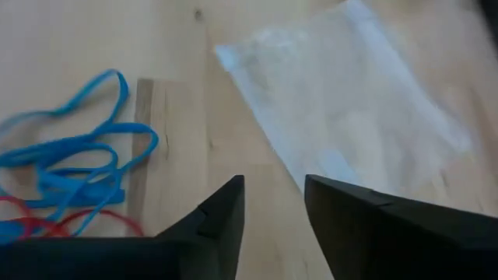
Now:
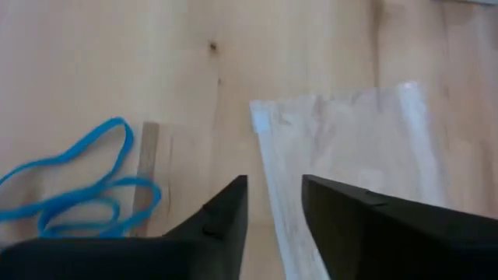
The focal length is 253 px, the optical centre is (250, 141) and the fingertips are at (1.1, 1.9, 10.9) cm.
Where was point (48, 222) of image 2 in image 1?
[47, 166]
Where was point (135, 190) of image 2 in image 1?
[132, 139]
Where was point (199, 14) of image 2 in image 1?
out of view
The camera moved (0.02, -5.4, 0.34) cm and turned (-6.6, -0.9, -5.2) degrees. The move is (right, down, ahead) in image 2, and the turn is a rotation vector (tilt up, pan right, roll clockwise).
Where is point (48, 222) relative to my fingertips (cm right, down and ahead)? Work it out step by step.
Match in image 1: (47, 166)
Lens distortion: small
Corrected for the turn = (47, 166) rotated by (6.6, 0.9, 5.2) degrees = (53, 119)
Shift in y = 119 - 222 = -103 px
Pixels from centre = 119 - 141 = -22 px
Depth = (focal length × move down - pixels from centre × move ahead) / shift = (253 × (-5.4) - (-22) × 0.34) / (-103) = (-1366.2 - (-7.48)) / (-103) = -1358.72 / (-103) = 13.2 cm
Right of the camera ≈ -10.7 cm
Down from the camera ≈ 4.3 cm
From the fingertips = (right, down, depth) - fingertips = (-10.7, 4.3, 13.2) - (1.1, 1.9, 10.9) = (-11.8, 2.4, 2.3) cm
Between the fingers? no
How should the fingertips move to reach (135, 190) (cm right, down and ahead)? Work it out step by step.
Match in image 1: (132, 139)
Lens distortion: small
Corrected for the turn = (132, 139) rotated by (6.6, 0.9, 5.2) degrees = (138, 99)
Shift in y = 99 - 190 = -91 px
Pixels from centre = 99 - 141 = -42 px
Depth = (focal length × move down - pixels from centre × move ahead) / shift = (253 × (-5.4) - (-42) × 0.34) / (-91) = (-1366.2 - (-14.28)) / (-91) = -1351.92 / (-91) = 14.9 cm
Right of the camera = (x - centre x) × depth / focal length = (135 - 250) × 14.9 / 253 = -6.8 cm
Down from the camera = (y - centre y) × depth / focal length = (190 - 141) × 14.9 / 253 = 2.9 cm
From the fingertips = (right, down, depth) - fingertips = (-6.8, 2.9, 14.9) - (1.1, 1.9, 10.9) = (-7.9, 1.0, 4.0) cm
Between the fingers? no
